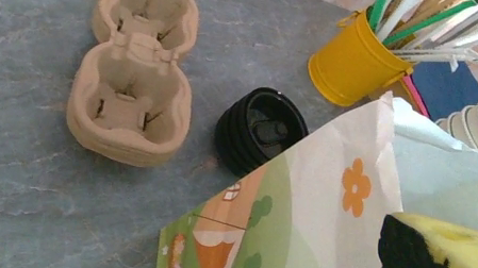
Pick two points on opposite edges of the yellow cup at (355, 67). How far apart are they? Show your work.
Actual size ≈ 9.0 cm
Endpoints: (331, 40), (376, 90)
Size in pixels = √((376 - 331)² + (90 - 40)²) = 67 px
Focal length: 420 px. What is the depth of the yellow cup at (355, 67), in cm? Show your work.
Depth = focal length · actual size / size in pixels = 420 · 9.0 / 67 = 56.4 cm
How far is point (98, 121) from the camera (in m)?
0.386
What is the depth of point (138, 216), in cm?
38.5
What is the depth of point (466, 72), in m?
0.689
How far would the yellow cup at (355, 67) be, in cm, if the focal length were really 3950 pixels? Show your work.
Depth = focal length · actual size / size in pixels = 3950 · 9.0 / 67 = 530.6 cm
